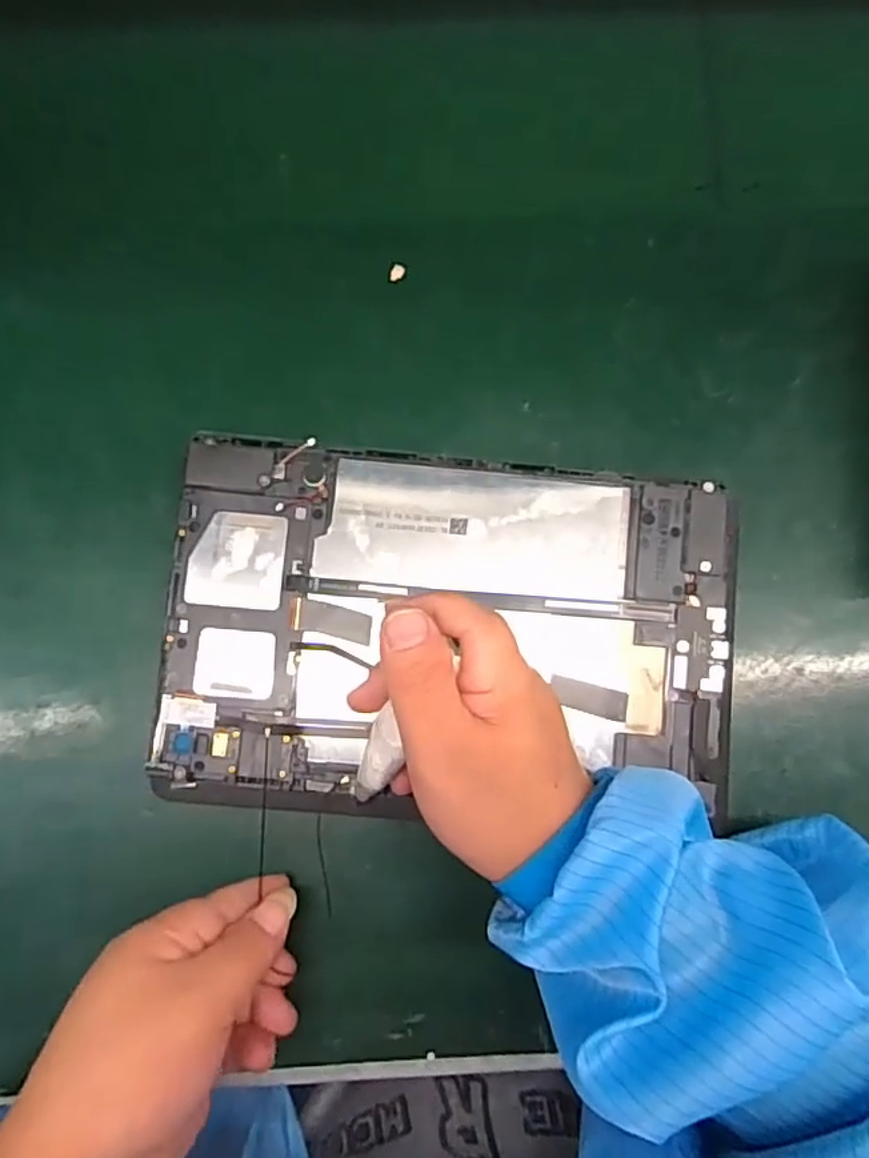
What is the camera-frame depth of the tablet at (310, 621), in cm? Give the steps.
Edges: (166, 617), (733, 648)
Actual size across the view ≈ 24.6 cm
Size in pixels = √((733 - 166)² + (648 - 617)²) = 568 px
Focal length ≈ 740 px
Distance = focal length · actual size / size in pixels = 740 · 24.6 / 568 = 32.0 cm
